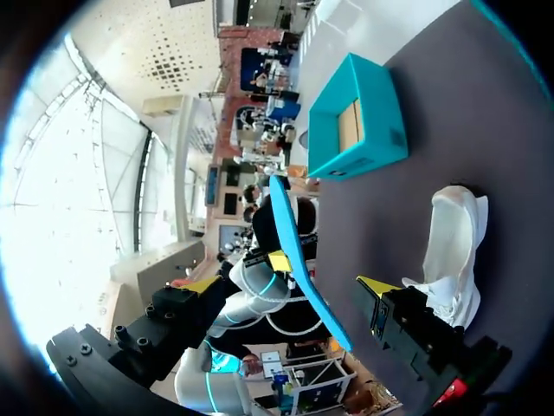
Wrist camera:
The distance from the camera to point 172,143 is 5.65 m.
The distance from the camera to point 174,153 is 5.77 m.
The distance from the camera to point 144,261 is 4.71 m.
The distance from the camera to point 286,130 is 4.50 m.
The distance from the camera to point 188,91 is 4.81 m.
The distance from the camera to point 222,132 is 5.97 m.
